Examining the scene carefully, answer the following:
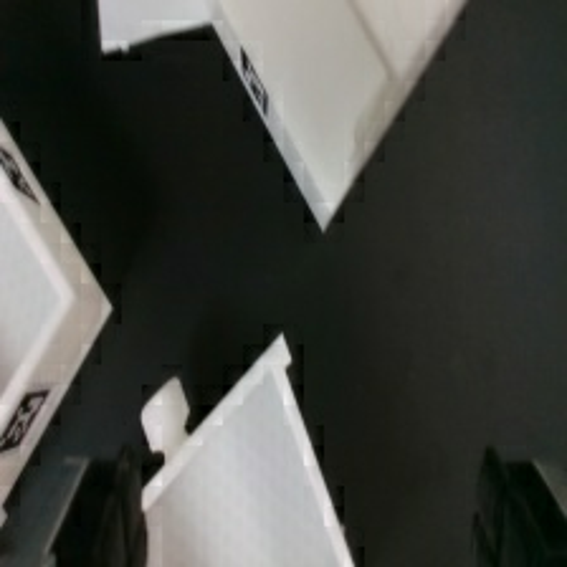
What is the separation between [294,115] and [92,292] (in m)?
0.11

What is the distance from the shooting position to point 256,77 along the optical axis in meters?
0.20

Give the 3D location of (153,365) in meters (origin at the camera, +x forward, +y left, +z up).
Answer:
(0.209, 0.070, -0.026)

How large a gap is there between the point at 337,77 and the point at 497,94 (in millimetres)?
102

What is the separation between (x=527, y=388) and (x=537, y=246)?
45 millimetres

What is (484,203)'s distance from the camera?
226mm

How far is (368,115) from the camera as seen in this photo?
196mm

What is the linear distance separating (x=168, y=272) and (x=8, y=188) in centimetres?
7.2

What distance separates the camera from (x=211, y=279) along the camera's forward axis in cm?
21.4

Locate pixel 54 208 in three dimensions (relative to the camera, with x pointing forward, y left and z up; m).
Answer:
(0.212, 0.123, 0.021)

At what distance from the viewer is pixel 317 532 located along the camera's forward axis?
8.13 inches

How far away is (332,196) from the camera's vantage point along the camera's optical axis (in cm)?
19.2

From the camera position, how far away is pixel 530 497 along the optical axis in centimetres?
7.3

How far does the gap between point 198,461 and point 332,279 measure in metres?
0.09

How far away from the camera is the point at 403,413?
0.706 ft

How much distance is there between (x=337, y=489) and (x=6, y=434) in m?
0.15

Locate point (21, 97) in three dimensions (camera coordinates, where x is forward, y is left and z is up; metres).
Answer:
(0.214, 0.142, 0.055)

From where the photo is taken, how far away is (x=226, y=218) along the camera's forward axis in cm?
21.7
